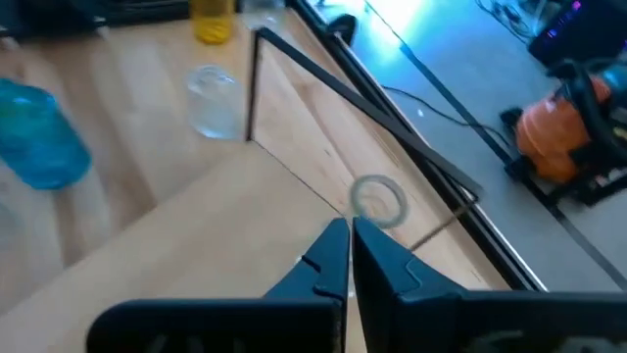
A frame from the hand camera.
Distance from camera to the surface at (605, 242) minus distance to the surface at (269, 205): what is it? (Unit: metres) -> 1.27
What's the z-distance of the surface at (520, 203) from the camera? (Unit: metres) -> 1.60
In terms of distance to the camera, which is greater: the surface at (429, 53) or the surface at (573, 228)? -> surface at (429, 53)
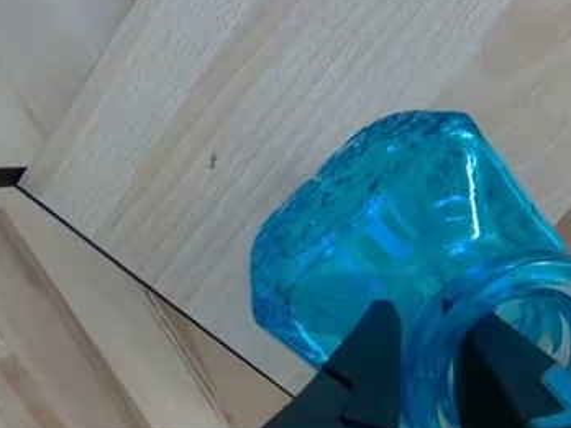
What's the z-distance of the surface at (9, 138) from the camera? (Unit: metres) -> 0.31
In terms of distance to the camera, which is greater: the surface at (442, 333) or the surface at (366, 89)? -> surface at (366, 89)
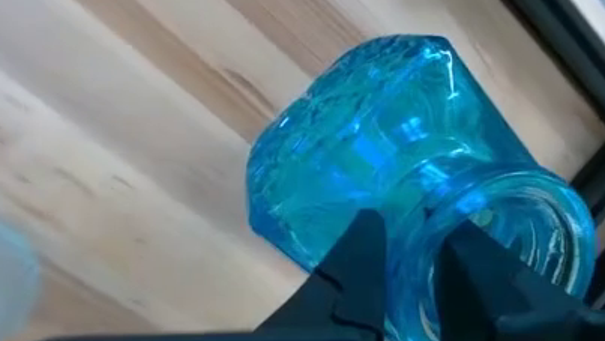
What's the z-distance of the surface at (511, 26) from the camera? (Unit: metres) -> 0.25
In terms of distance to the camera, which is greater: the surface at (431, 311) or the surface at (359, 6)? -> surface at (359, 6)
